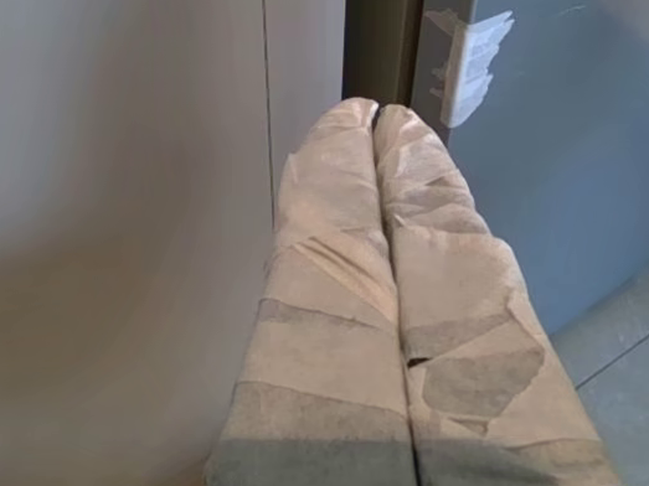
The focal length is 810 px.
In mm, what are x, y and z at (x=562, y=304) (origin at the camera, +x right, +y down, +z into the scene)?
(293, 75, 1025)

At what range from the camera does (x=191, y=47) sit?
0.471 m

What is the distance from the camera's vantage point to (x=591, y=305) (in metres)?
1.110

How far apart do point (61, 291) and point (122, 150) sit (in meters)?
0.117

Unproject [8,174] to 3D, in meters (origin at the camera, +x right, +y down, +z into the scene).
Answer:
(-0.178, -0.039, 0.445)

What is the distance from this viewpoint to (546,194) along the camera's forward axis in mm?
746

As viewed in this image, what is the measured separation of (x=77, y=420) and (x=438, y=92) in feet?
1.295

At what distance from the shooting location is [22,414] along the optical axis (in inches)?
24.24

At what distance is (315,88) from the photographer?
57.3 centimetres

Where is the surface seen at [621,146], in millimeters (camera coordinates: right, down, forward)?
(285, -94, 786)

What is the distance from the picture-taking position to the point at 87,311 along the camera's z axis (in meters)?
0.579

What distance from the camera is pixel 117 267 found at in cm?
56.6

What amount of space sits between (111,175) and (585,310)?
0.794 meters

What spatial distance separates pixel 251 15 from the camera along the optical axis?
48.6 centimetres

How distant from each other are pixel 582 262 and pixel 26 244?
666 mm

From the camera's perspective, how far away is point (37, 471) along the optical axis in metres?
0.689
